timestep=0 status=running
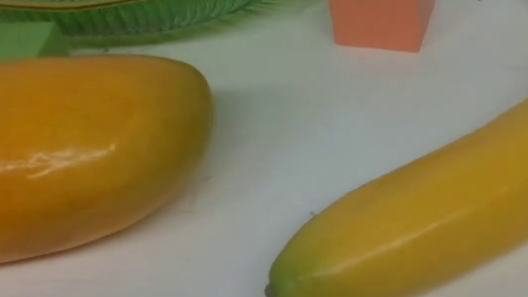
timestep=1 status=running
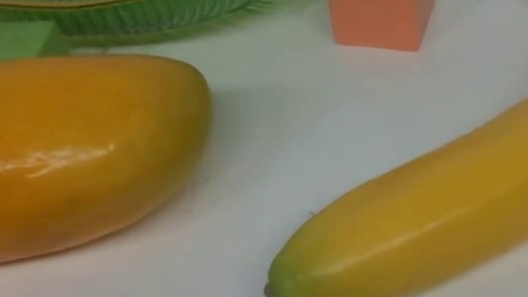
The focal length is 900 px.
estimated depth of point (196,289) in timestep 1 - 28.2 centimeters
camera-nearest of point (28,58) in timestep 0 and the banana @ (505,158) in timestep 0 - the banana @ (505,158) in timestep 0
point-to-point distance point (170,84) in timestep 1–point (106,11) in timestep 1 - 7.2 centimeters
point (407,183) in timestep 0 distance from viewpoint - 26.0 centimeters
